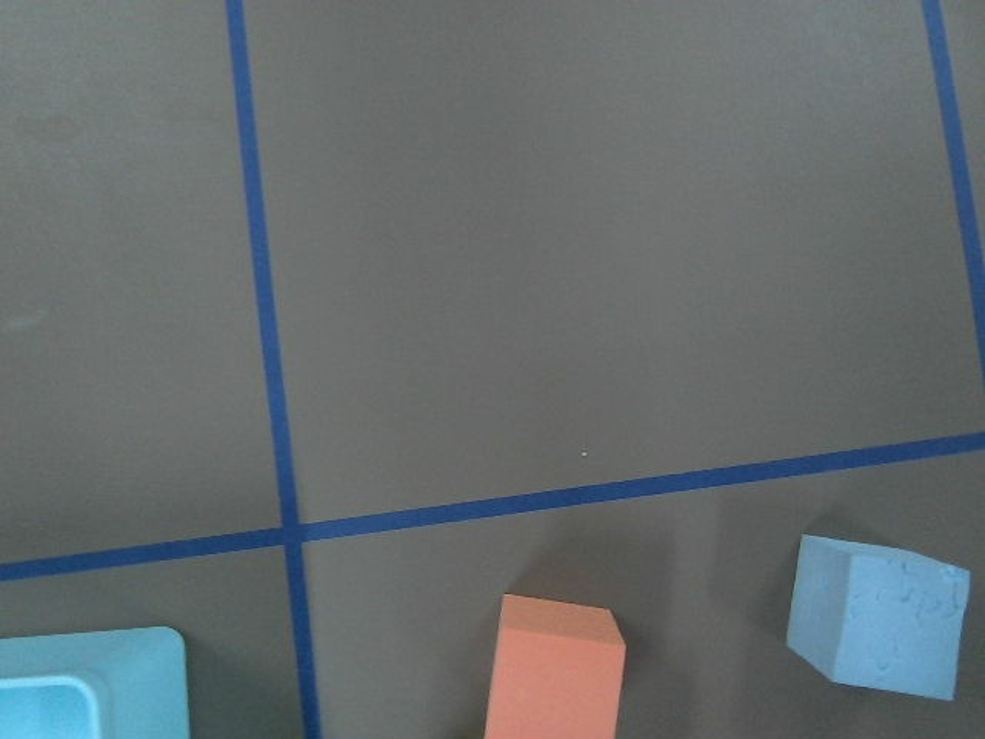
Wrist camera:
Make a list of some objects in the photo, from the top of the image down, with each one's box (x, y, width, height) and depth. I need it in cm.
light blue foam cube: [786, 536, 184, 165], 34.4 cm
orange block: [485, 594, 140, 145], 33.8 cm

